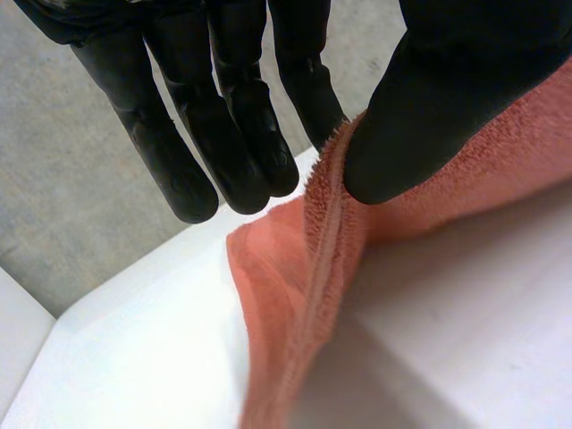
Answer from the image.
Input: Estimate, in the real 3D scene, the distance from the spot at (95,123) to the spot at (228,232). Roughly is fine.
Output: About 30 cm, straight-line.
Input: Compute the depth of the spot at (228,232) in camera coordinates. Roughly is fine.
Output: Approximately 54 cm.
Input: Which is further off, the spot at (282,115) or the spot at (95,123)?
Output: The spot at (282,115) is farther.
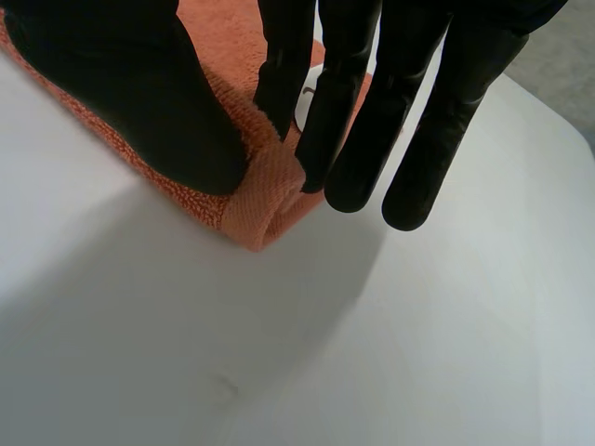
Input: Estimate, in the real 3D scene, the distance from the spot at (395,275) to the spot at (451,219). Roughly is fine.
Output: About 8 cm, straight-line.
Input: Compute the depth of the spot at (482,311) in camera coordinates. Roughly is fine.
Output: Approximately 18 cm.
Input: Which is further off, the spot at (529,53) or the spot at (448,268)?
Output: The spot at (529,53) is farther.
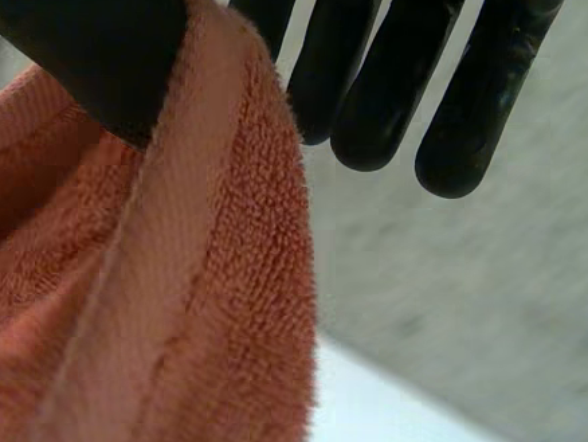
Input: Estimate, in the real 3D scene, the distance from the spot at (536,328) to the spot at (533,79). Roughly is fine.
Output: About 29 cm, straight-line.
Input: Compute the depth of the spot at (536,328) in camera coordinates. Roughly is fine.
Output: Approximately 63 cm.
